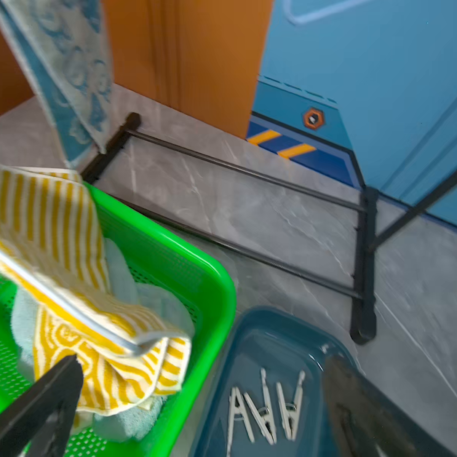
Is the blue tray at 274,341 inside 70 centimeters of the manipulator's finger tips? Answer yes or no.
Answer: Yes.
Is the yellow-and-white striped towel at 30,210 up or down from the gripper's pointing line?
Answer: Down.
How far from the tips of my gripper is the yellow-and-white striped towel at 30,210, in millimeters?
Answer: About 328 millimeters.
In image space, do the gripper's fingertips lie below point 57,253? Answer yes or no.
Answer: Yes.
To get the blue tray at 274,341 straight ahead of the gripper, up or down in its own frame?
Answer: Down.
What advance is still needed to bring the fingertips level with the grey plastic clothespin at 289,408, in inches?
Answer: About 5.7 inches.
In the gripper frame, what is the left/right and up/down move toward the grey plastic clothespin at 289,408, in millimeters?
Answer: 118 millimeters right, 279 millimeters down.
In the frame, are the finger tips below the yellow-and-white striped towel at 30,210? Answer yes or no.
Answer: Yes.
